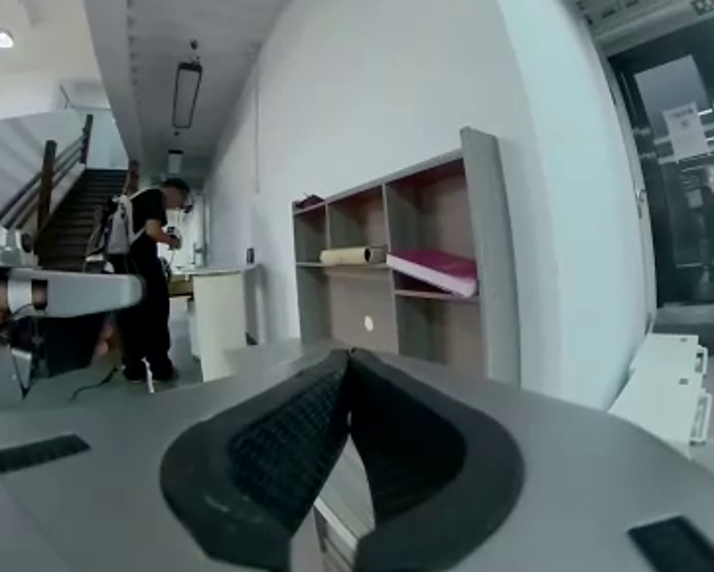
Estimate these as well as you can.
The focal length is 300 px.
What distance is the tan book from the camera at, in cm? I can't tell, because I don't see any tan book.
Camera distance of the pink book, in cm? Depth: 61 centimeters.
